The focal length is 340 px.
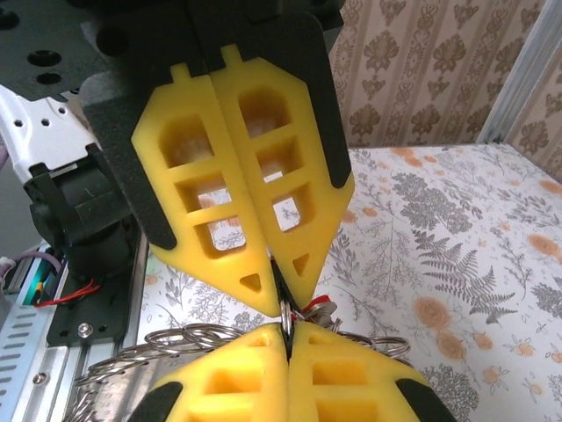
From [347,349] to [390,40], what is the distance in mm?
663

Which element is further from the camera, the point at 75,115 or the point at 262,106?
the point at 75,115

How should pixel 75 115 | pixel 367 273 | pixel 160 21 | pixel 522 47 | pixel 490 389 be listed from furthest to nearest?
pixel 522 47, pixel 367 273, pixel 490 389, pixel 75 115, pixel 160 21

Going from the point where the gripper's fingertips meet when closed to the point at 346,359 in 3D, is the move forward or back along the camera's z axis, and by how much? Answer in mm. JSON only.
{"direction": "back", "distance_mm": 22}

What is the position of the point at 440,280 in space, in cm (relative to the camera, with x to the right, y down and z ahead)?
(19.7, 8.8, 42.8)

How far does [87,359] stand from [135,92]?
343 mm

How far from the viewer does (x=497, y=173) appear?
630mm

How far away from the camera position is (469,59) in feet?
2.194

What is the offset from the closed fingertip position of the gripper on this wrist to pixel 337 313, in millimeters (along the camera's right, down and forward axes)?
(59, 79, 288)

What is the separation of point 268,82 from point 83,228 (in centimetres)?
29.5

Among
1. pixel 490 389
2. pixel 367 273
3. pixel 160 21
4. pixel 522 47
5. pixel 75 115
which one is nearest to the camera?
pixel 160 21

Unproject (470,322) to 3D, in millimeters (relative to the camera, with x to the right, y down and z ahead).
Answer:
(212, 126, 385)

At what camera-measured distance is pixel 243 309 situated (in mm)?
378

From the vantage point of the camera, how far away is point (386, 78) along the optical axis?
664 mm

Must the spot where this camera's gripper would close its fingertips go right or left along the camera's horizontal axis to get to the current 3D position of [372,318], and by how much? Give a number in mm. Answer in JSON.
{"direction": "right", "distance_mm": 98}

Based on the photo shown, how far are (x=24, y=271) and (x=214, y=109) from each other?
0.441 metres

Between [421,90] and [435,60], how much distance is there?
0.197 ft

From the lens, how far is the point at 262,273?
0.086 m

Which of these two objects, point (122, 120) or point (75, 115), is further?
point (75, 115)

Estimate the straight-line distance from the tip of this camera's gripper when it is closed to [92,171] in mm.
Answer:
285

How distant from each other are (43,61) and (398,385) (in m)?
0.105

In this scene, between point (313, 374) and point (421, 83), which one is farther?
point (421, 83)

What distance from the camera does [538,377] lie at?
0.342 metres

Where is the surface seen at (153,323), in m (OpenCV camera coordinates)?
(-0.136, 0.118, 0.355)

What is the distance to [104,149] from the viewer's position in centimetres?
7.0

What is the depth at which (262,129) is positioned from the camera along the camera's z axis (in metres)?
0.090

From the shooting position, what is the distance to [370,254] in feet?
1.487
